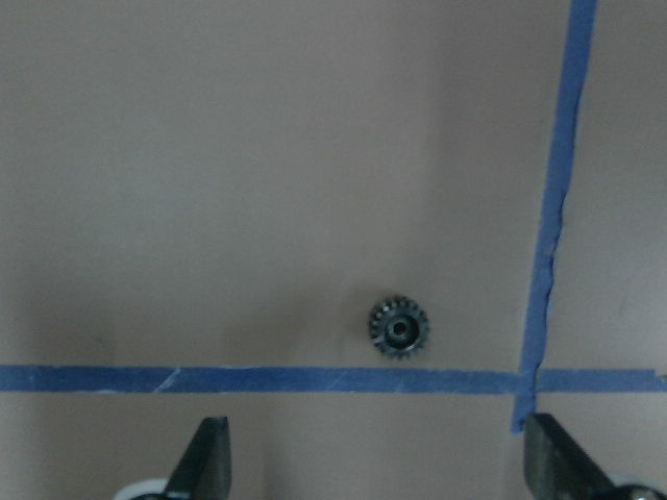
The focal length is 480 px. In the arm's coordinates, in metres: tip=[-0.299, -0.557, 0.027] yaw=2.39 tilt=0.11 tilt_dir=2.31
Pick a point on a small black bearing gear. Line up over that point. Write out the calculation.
Small black bearing gear: pixel (399, 328)
Where the gripper would land: (361, 392)
Error right in the picture ≈ 0.014 m
Error up in the picture ≈ 0.026 m
Picture right, in the arm's axes = (cos(yaw), sin(yaw)) = (cos(2.39), sin(2.39)) = (-0.731, 0.683)
Picture up, in the arm's axes = (-sin(yaw), cos(yaw)) = (-0.683, -0.731)
Move = error right · picture right + error up · picture up = 0.014 · (-0.731, 0.683) + 0.026 · (-0.683, -0.731) = (-0.028, -0.009) m
Goal = tip + move = (-0.299, -0.557) + (-0.028, -0.009) = (-0.327, -0.566) m
Length of the move = √((-0.028)² + (-0.009)²) = 0.029 m
Lined up before the move (within 0.02 m)? 0.029 ≥ 0.02, so no
